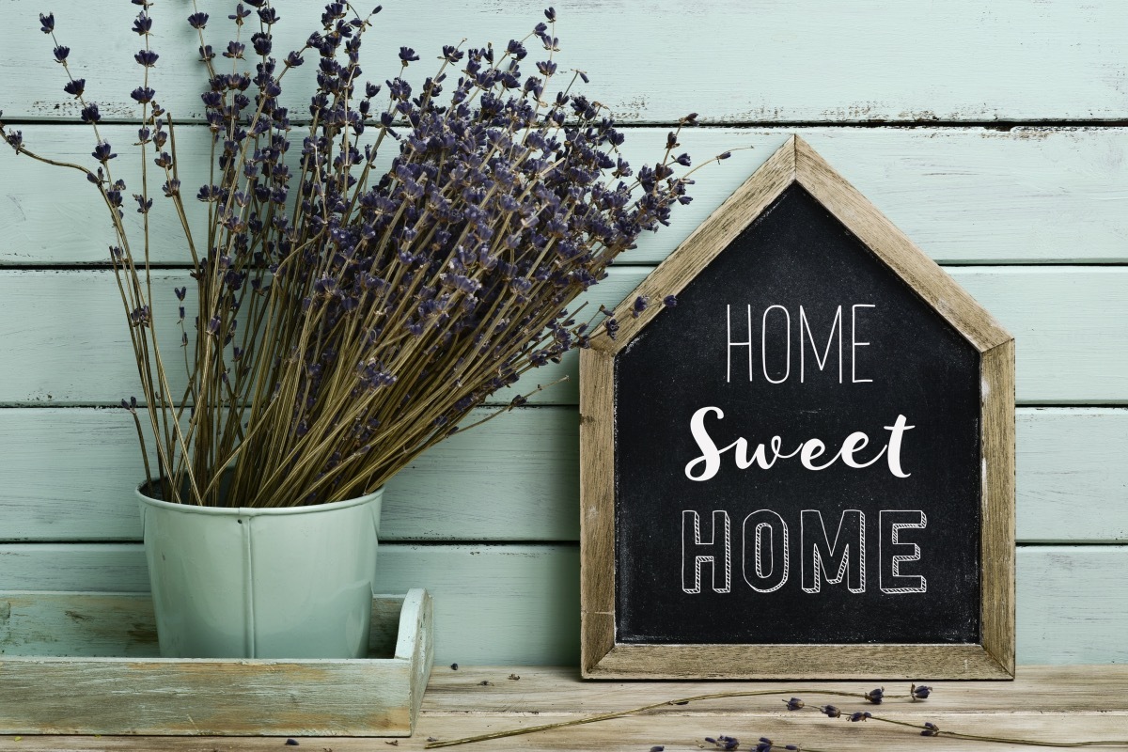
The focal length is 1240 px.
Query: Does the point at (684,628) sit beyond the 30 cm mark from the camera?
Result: Yes
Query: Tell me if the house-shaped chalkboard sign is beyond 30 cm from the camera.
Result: Yes
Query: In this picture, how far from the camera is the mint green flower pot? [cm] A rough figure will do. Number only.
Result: 60
